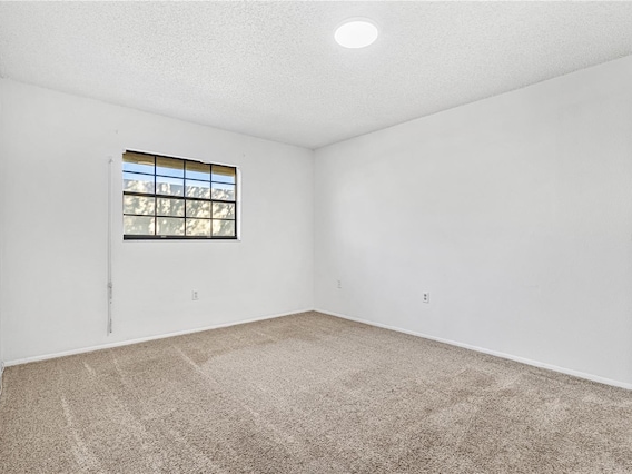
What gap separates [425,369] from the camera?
302 centimetres

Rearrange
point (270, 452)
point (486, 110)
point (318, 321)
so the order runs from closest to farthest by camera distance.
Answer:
point (270, 452)
point (486, 110)
point (318, 321)

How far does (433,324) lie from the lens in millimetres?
3942

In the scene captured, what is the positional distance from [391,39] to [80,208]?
3.21 meters

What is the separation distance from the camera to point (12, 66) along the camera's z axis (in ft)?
9.39

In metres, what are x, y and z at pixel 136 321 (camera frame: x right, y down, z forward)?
(-1.95, 0.91, 3.81)

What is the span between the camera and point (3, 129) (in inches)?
122

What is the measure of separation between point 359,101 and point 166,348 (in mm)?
3211

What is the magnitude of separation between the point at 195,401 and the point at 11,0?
272 cm

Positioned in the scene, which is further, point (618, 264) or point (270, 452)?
point (618, 264)

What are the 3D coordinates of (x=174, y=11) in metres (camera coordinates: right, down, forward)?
(-0.87, -1.38, 2.15)

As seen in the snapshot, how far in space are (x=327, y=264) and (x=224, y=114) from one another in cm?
255

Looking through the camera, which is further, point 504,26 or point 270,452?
point 504,26

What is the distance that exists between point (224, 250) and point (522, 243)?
3.34 meters

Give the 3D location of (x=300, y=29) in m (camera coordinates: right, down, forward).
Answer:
(-0.10, -1.38, 2.34)

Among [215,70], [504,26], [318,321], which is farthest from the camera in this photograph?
[318,321]

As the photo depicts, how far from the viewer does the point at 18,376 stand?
283 cm

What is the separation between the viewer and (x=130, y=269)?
378 cm

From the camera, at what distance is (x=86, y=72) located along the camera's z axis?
2.97 m

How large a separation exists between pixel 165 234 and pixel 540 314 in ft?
12.9

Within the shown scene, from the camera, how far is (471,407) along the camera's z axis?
233cm

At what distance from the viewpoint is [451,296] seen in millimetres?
3786

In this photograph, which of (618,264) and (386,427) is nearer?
(386,427)
